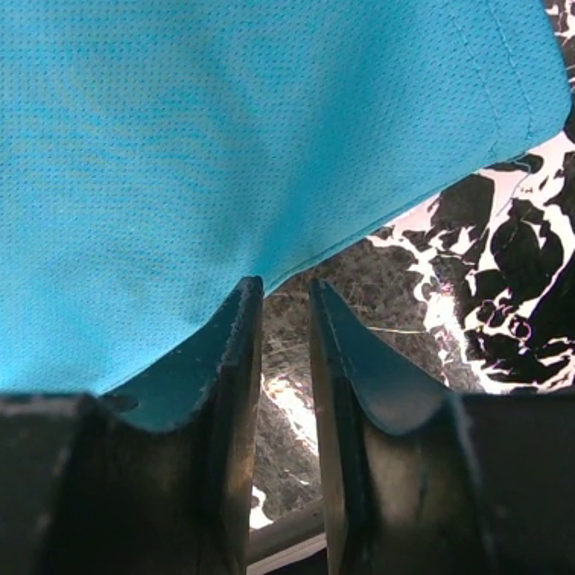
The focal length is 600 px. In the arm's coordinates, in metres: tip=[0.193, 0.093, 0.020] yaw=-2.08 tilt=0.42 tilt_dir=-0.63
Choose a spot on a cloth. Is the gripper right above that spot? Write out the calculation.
Cloth: at (113, 81)
Where the gripper would land: (281, 274)
Gap right in the picture ≈ -0.036 m
Gap up in the picture ≈ 0.052 m
Picture right, in the arm's axes = (cos(yaw), sin(yaw)) = (cos(-2.08), sin(-2.08)) = (-0.487, -0.873)
Picture up, in the arm's axes = (-sin(yaw), cos(yaw)) = (0.873, -0.487)
Move = gap right × picture right + gap up × picture up = -0.036 × (-0.487, -0.873) + 0.052 × (0.873, -0.487) = (0.063, 0.006) m
Goal = tip + move = (0.193, 0.093) + (0.063, 0.006) = (0.256, 0.099) m
Distance to move = √(0.063² + 0.006²) = 0.063 m
Lined up (within 0.02 m)? 0.063 ≥ 0.02, so no
